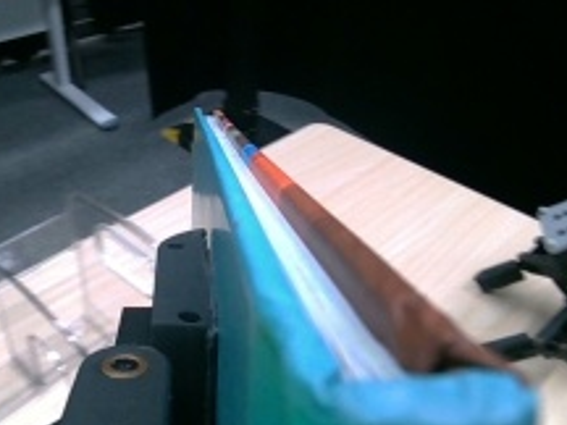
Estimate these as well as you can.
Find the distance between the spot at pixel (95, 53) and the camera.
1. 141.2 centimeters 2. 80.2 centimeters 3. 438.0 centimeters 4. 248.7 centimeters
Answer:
4
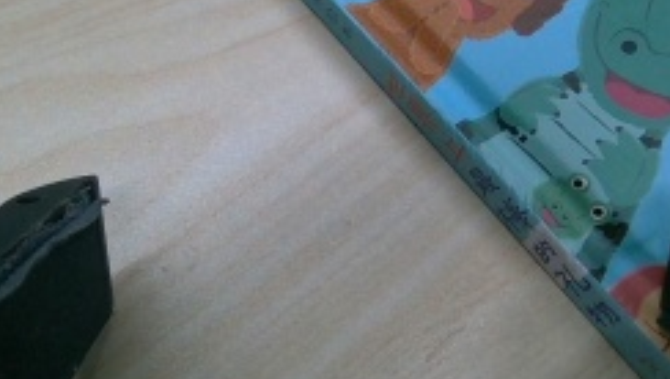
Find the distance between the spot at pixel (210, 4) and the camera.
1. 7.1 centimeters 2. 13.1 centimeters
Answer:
2
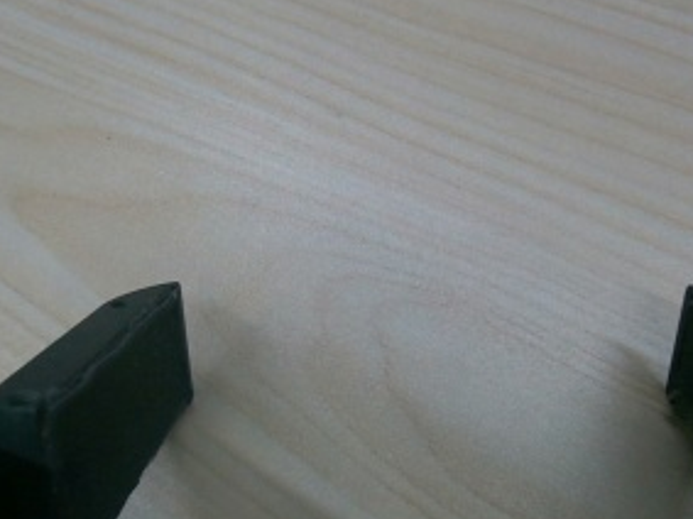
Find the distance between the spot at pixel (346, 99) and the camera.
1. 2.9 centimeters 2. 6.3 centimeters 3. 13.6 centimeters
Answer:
3
